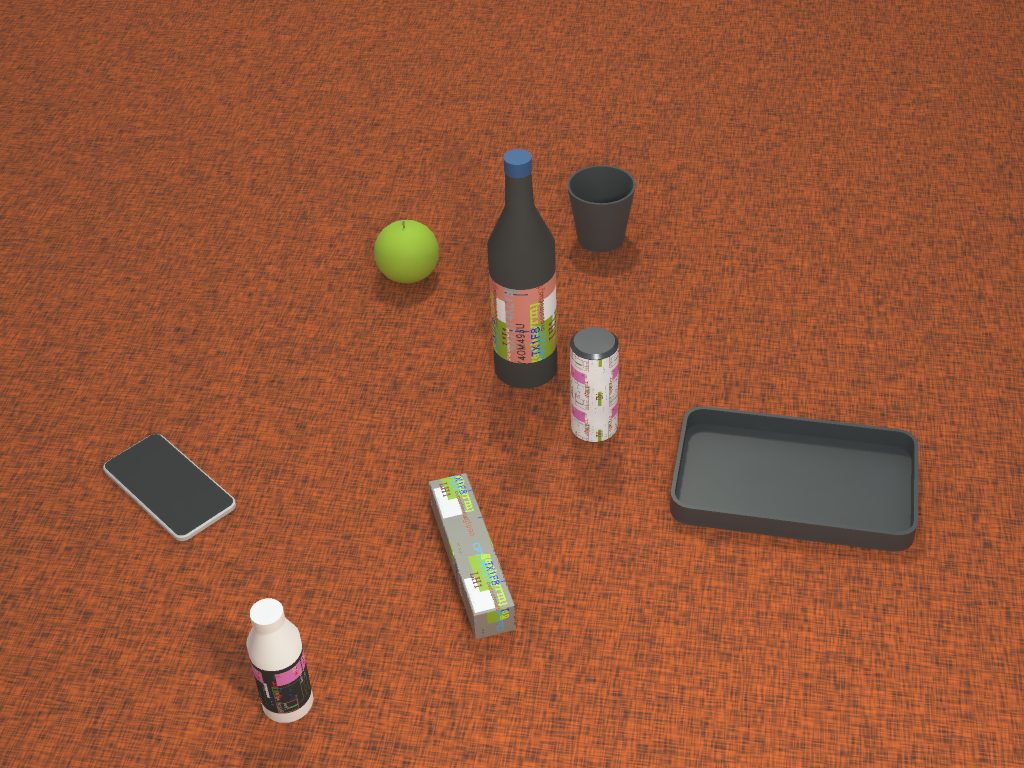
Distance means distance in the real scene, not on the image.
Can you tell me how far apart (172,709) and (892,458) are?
0.812 meters

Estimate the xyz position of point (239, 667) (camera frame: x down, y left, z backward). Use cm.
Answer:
(28.1, 27.0, -143.5)

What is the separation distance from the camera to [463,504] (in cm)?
153.2

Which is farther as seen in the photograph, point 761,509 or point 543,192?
point 543,192

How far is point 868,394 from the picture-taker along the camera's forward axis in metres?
1.689

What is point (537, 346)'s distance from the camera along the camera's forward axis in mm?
1677

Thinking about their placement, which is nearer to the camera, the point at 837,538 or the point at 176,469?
the point at 837,538

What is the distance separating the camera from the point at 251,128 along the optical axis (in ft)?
7.079

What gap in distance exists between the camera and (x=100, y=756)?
136.5 cm

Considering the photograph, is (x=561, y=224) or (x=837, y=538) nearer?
(x=837, y=538)

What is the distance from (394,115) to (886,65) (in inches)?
29.81

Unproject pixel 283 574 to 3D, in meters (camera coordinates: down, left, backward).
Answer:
(0.200, 0.240, -1.521)

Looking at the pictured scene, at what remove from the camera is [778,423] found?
5.365 ft

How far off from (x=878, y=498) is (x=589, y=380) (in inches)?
13.25

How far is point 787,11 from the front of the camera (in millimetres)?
2358

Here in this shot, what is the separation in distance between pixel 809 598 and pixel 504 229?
50.9 centimetres

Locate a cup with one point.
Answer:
(601, 206)

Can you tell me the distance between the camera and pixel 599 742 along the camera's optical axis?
1357 millimetres
